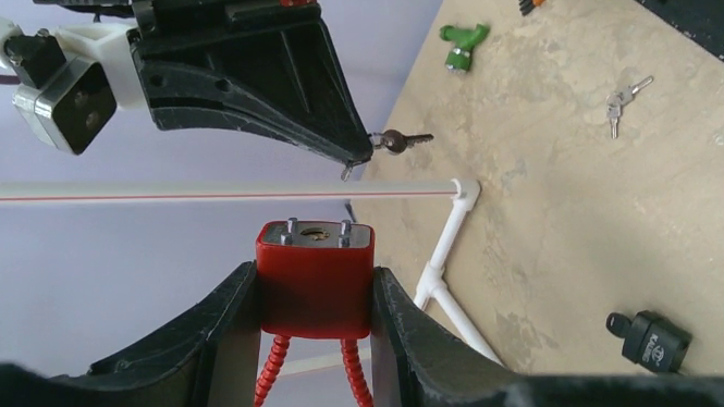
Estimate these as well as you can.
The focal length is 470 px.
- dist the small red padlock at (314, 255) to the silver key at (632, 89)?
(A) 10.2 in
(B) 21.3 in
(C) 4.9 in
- B
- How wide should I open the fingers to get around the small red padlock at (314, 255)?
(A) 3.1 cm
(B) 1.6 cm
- A
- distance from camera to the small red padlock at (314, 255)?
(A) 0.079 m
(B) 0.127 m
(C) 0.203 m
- B
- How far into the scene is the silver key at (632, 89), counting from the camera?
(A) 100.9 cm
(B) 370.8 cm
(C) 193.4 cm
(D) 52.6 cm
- D
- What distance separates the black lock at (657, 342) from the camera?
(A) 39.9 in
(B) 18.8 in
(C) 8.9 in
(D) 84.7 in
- B
